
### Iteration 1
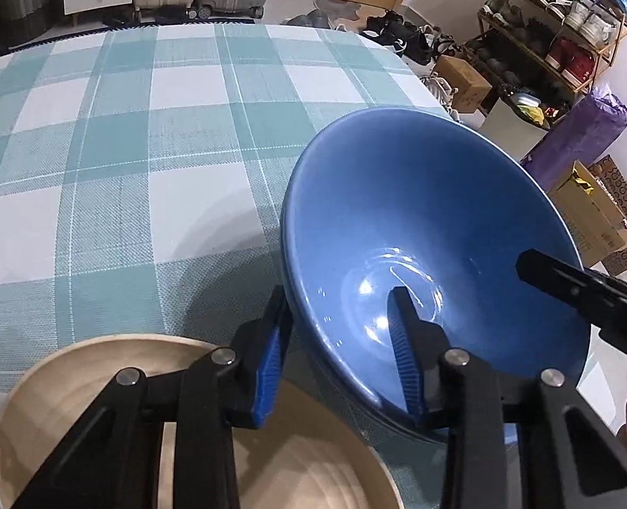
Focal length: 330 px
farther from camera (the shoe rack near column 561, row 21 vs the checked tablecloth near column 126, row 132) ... the shoe rack
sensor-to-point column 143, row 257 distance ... 0.213 m

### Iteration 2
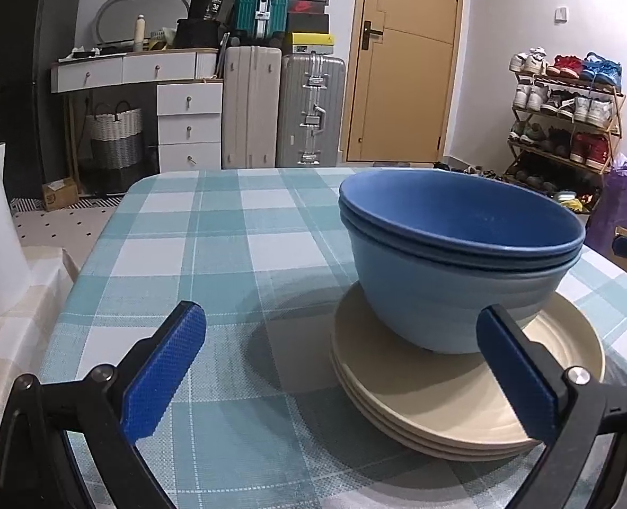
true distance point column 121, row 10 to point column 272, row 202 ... 2.229 m
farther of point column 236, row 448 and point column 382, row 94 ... point column 382, row 94
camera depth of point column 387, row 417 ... 0.182 m
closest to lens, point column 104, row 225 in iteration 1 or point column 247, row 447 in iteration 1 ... point column 247, row 447 in iteration 1
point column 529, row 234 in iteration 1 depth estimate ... 0.185 m
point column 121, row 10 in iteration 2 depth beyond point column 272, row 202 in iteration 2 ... 0.920 m
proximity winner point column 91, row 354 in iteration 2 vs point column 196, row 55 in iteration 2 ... point column 91, row 354 in iteration 2
